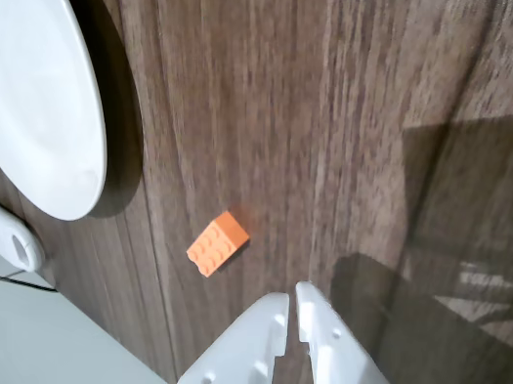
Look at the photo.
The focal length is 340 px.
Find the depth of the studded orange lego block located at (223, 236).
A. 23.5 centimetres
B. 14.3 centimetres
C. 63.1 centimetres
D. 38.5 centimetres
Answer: B.
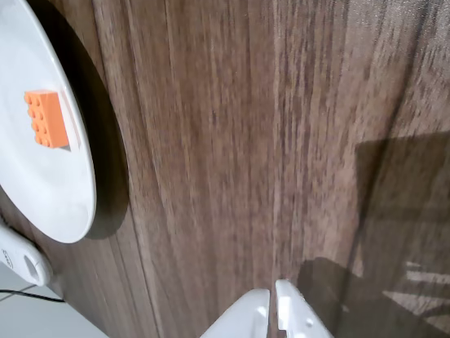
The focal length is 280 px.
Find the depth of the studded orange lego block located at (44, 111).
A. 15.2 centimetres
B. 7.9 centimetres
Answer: A.
